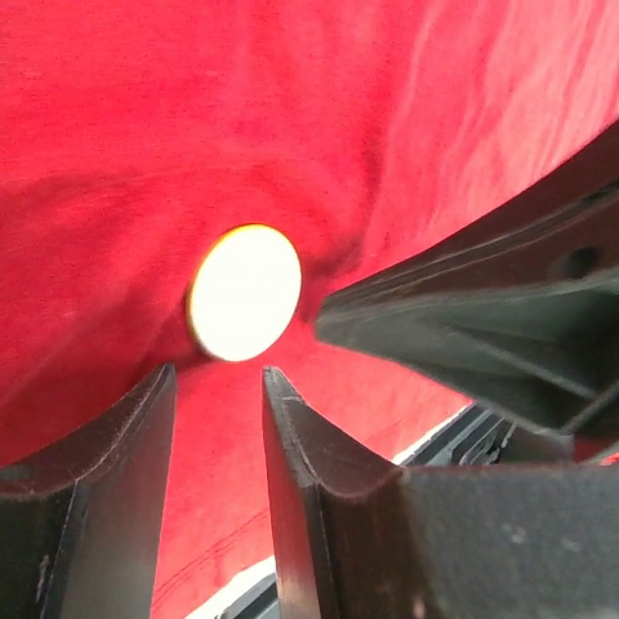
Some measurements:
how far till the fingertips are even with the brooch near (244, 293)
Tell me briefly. Along the tool axis, the brooch near (244, 293) sits beyond the tool tip by 1.0in.
